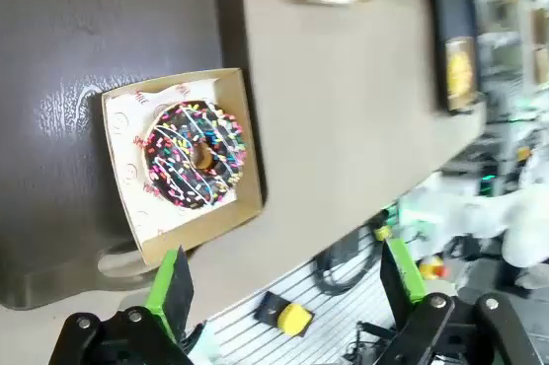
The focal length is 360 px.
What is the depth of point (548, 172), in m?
2.055
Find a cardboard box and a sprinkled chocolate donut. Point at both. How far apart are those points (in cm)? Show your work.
Cardboard box: at (212, 224), depth ≈ 32.0 cm
Sprinkled chocolate donut: at (195, 150), depth ≈ 29.5 cm
Difference across the image ≈ 7.0 cm
Depth difference = 32.0 - 29.5 = 2.5 cm
Distance = √(difference across the image² + depth difference²) = √(7.0² + 2.5²) = 7.4 cm
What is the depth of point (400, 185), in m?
0.631
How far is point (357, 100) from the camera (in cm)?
52.6
